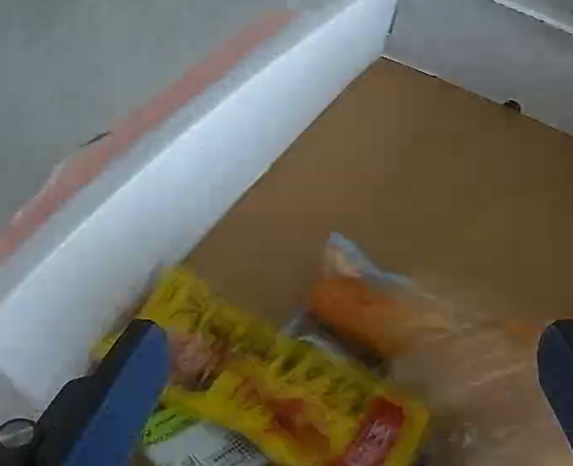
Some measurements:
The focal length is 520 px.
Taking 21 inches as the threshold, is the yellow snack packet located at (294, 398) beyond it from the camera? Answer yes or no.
no
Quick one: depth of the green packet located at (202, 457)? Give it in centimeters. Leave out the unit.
22.9
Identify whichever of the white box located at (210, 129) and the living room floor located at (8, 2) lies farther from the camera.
living room floor
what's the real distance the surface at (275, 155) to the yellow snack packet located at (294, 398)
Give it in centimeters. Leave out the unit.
19.7
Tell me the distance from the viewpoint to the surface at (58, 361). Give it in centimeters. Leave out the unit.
23.1
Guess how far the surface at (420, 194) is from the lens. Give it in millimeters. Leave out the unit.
369
